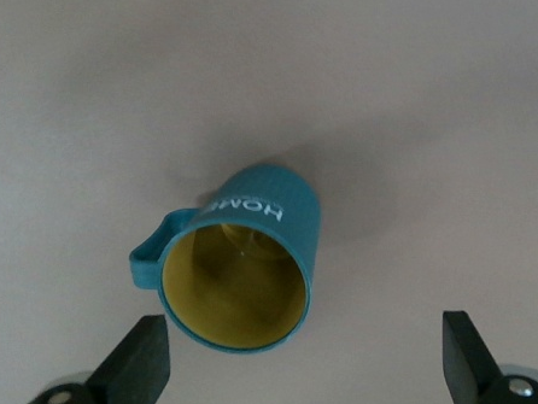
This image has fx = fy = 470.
With the gripper as reference, the cup sits to the left.
Looking down the gripper's axis, the fingertips are behind the cup by 14.9 centimetres.
